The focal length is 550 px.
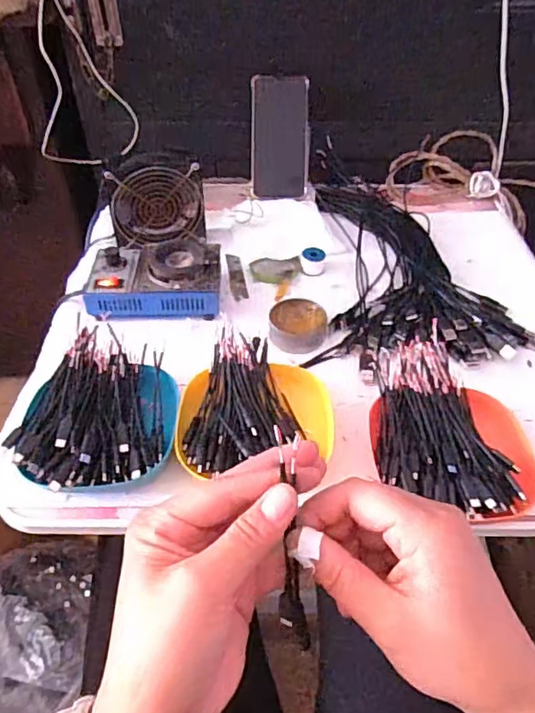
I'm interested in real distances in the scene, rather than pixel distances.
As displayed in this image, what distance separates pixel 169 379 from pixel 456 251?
432mm

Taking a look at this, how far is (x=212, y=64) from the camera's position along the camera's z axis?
0.775m

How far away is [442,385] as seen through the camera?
512mm

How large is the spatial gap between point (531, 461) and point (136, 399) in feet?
1.160

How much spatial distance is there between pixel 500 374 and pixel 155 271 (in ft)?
1.273

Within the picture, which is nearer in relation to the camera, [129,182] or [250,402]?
[250,402]

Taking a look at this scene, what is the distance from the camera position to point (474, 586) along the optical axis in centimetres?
24.0

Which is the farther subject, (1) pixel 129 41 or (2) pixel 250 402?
(1) pixel 129 41

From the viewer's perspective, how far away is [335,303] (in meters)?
0.671

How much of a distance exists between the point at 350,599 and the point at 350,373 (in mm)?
342

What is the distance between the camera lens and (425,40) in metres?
0.767

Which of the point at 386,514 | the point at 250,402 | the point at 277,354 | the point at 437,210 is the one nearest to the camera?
the point at 386,514

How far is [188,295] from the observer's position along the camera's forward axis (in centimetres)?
61.7

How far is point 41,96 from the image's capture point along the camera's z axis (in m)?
0.792

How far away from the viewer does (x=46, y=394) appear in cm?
50.4

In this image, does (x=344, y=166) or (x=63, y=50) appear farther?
(x=344, y=166)

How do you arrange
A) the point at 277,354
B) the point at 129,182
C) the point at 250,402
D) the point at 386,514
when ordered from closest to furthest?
the point at 386,514 → the point at 250,402 → the point at 277,354 → the point at 129,182

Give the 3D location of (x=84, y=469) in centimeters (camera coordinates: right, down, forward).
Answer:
(-15.0, 9.3, 45.5)

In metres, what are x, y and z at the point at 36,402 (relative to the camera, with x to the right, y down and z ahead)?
(-0.209, 0.041, 0.501)

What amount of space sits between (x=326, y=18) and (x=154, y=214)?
14.27 inches

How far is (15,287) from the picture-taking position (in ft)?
3.258

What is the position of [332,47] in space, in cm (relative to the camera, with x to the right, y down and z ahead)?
(9.1, -43.3, 77.4)

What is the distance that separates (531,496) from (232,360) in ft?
0.918
